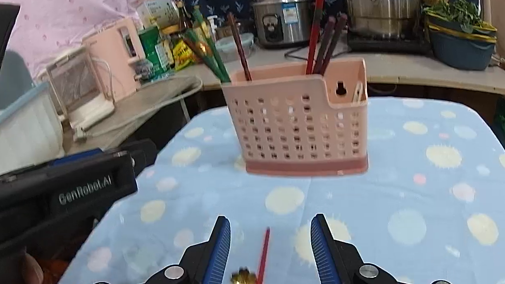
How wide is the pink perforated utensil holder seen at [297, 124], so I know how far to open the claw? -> Looks like 17.9 centimeters.
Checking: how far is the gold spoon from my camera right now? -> About 24.0 centimeters from the camera.
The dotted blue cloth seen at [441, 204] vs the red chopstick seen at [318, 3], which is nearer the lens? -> It's the red chopstick.
